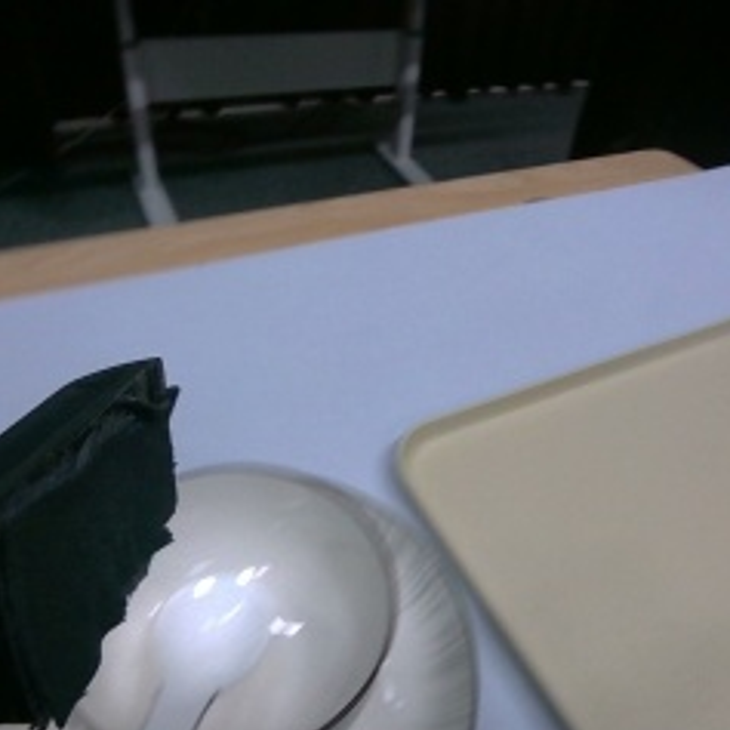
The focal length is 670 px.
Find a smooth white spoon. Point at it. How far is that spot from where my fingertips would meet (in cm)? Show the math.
Where the fingertips would meet: at (460, 414), depth ≈ 11.4 cm
Smooth white spoon: at (214, 620), depth ≈ 26.8 cm
Forward = object depth − fingertip depth = 26.8 − 11.4 = 15.4 cm
Right of the fingertips ≈ -8.6 cm
Down from the fingertips ≈ 9.3 cm
Distance = √(forward² + right² + down²) = √(15.4² + (-8.6)² + 9.3²) = 19.9 cm
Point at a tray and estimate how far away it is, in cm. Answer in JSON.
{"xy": [577, 485], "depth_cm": 37.2}
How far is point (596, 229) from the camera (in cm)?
60.6
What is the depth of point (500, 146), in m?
2.359
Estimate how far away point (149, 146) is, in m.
1.708
